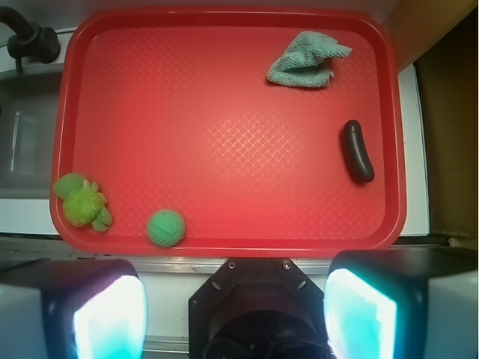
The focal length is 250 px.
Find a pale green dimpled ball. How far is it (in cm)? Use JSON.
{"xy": [165, 228], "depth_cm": 27.4}
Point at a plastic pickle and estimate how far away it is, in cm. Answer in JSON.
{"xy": [357, 150], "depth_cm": 28.9}
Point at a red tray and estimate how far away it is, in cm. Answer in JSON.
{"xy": [225, 89], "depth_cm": 31.6}
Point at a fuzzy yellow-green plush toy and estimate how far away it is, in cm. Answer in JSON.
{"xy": [81, 201], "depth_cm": 28.2}
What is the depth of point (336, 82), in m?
0.317
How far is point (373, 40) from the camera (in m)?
0.313
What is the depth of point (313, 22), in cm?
31.3
